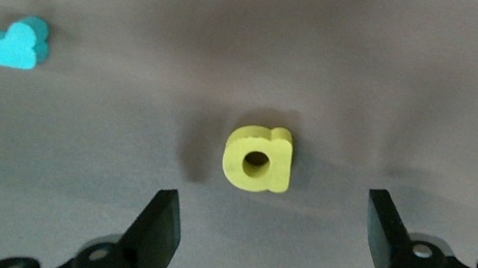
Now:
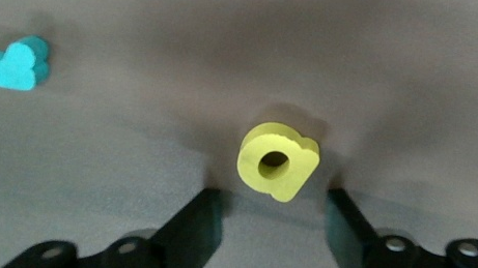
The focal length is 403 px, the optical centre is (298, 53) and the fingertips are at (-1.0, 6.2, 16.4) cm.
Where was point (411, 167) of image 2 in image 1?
[400, 156]
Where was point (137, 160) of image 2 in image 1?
[131, 145]
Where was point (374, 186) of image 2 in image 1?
[365, 175]
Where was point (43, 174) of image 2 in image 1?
[39, 154]
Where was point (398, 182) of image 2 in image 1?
[388, 171]
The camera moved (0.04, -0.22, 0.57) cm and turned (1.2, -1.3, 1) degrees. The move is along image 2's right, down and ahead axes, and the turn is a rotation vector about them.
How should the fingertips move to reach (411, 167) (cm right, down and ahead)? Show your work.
Same point in image 1: (400, 156)
Lens distortion: small
Without the rotation = (400, 156) rotated by (-1.2, 1.3, -1) degrees = (412, 164)
Shift in y = 164 − 167 = -3 px, too small to triangulate
Depth ≈ 14.5 cm
Right of the camera = (x − centre x) × depth / focal length = (411 − 298) × 14.5 / 403 = 4.1 cm
Down from the camera = (y − centre y) × depth / focal length = (167 − 53) × 14.5 / 403 = 4.1 cm
From the fingertips = (right, down, depth) − fingertips = (4.1, 4.1, 14.5) − (-1.0, 6.2, 16.4) = (5.1, -2.1, -1.9) cm
Would closing now pinch that exact spot? no
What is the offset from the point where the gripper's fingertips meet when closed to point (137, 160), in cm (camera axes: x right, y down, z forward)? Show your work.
Same point in image 1: (131, 145)
Lens distortion: small
Without the rotation = (131, 145) rotated by (-1.2, 1.3, -1) degrees = (142, 156)
Shift in x = 142 − 137 = 5 px, too small to triangulate
Depth ≈ 14.4 cm
Right of the camera = (x − centre x) × depth / focal length = (137 − 298) × 14.4 / 403 = -5.8 cm
Down from the camera = (y − centre y) × depth / focal length = (160 − 53) × 14.4 / 403 = 3.8 cm
From the fingertips = (right, down, depth) − fingertips = (-5.8, 3.8, 14.4) − (-1.0, 6.2, 16.4) = (-4.8, -2.4, -2.0) cm
Would closing now pinch that exact spot? no
